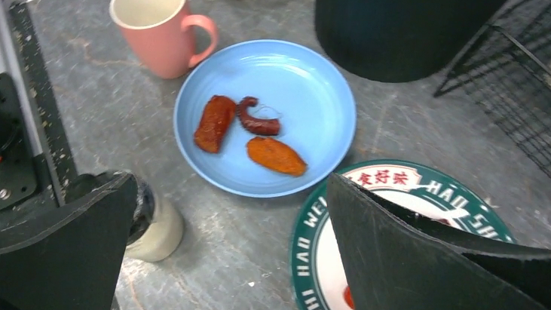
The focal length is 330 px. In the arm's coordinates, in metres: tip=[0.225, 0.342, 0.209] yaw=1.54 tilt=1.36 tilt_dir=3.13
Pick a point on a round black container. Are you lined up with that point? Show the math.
Round black container: pixel (402, 11)
Spot straight below the gripper: (250, 250)
Gap right in the picture ≈ 0.147 m
Gap up in the picture ≈ 0.187 m
Picture right, in the arm's axes = (cos(yaw), sin(yaw)) = (cos(1.54), sin(1.54)) = (0.031, 1.000)
Picture up, in the arm's axes = (-sin(yaw), cos(yaw)) = (-1.000, 0.031)
Move = gap right × picture right + gap up × picture up = 0.147 × (0.031, 1.000) + 0.187 × (-1.000, 0.031) = (-0.182, 0.153) m
Goal = tip + move = (0.225, 0.342) + (-0.182, 0.153) = (0.043, 0.495) m
Length of the move = √((-0.182)² + 0.153²) = 0.238 m
Lined up (within 0.02 m)? 0.238 ≥ 0.02, so no
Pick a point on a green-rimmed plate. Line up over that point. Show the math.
Green-rimmed plate: pixel (407, 182)
Spot straight below the gripper: (250, 250)
Gap right in the picture ≈ 0.159 m
Gap up in the picture ≈ 0.060 m
Picture right, in the arm's axes = (cos(yaw), sin(yaw)) = (cos(1.54), sin(1.54)) = (0.031, 1.000)
Picture up, in the arm's axes = (-sin(yaw), cos(yaw)) = (-1.000, 0.031)
Move = gap right × picture right + gap up × picture up = 0.159 × (0.031, 1.000) + 0.060 × (-1.000, 0.031) = (-0.055, 0.161) m
Goal = tip + move = (0.225, 0.342) + (-0.055, 0.161) = (0.170, 0.503) m
Length of the move = √((-0.055)² + 0.161²) = 0.170 m
Lined up before the move (within 0.02 m)? 0.170 ≥ 0.02, so no
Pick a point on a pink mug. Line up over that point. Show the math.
Pink mug: pixel (149, 9)
Spot straight below the gripper: (250, 250)
Gap right in the picture ≈ -0.112 m
Gap up in the picture ≈ 0.269 m
Picture right, in the arm's axes = (cos(yaw), sin(yaw)) = (cos(1.54), sin(1.54)) = (0.031, 1.000)
Picture up, in the arm's axes = (-sin(yaw), cos(yaw)) = (-1.000, 0.031)
Move = gap right × picture right + gap up × picture up = -0.112 × (0.031, 1.000) + 0.269 × (-1.000, 0.031) = (-0.272, -0.104) m
Goal = tip + move = (0.225, 0.342) + (-0.272, -0.104) = (-0.047, 0.238) m
Length of the move = √((-0.272)² + (-0.104)²) = 0.291 m
Lined up before the move (within 0.02 m)? 0.291 ≥ 0.02, so no
